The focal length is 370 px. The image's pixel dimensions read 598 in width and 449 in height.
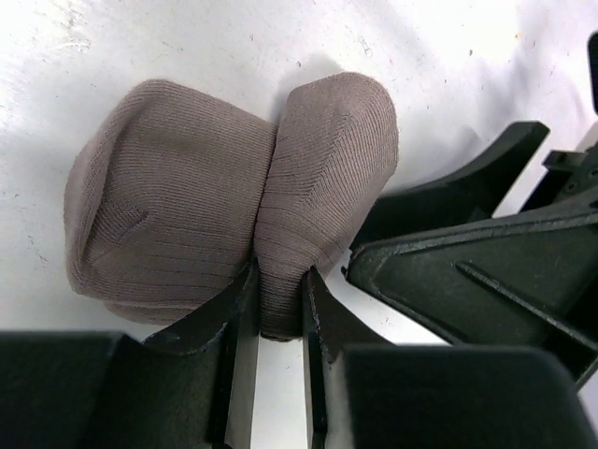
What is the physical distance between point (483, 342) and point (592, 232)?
1.96 inches

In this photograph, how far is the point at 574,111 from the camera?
0.288 metres

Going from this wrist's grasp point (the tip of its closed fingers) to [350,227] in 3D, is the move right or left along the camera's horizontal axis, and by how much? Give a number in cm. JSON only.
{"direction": "right", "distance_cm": 2.6}

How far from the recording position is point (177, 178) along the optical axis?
130mm

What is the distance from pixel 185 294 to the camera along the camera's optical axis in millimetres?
144

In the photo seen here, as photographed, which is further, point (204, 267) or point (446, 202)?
point (446, 202)

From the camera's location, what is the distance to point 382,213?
179 mm

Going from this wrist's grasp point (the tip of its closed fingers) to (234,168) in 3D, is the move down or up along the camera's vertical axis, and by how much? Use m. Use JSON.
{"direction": "up", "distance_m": 0.040}

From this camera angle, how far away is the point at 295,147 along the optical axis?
13.5 cm

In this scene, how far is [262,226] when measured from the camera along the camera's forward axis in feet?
0.453

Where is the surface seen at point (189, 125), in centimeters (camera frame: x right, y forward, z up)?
(-3.8, 12.7, 3.5)

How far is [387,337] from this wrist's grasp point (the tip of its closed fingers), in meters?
0.133

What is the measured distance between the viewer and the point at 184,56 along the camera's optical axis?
0.392ft

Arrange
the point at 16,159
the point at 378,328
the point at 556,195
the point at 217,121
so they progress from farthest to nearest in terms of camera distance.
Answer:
the point at 378,328
the point at 556,195
the point at 217,121
the point at 16,159

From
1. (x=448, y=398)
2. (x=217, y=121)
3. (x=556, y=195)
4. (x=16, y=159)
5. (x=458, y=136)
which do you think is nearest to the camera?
(x=448, y=398)

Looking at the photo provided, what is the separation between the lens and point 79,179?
111 millimetres

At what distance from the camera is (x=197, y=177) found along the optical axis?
13.3 centimetres

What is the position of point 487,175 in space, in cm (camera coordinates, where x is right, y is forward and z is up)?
(9.3, 17.9, 2.5)

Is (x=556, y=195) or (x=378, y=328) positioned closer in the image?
(x=556, y=195)

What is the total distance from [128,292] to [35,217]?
0.038 metres

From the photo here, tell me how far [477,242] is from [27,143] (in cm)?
13.9

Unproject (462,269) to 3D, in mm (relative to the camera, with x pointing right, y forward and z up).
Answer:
(53, 117, -14)

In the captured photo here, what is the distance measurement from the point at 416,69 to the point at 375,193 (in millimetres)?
79

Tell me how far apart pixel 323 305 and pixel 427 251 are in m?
0.041

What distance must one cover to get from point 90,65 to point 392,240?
106 mm

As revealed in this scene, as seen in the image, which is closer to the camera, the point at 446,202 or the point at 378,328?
the point at 446,202

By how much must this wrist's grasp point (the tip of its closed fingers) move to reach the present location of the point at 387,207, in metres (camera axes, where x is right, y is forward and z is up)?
(0.050, 0.030, 0.027)
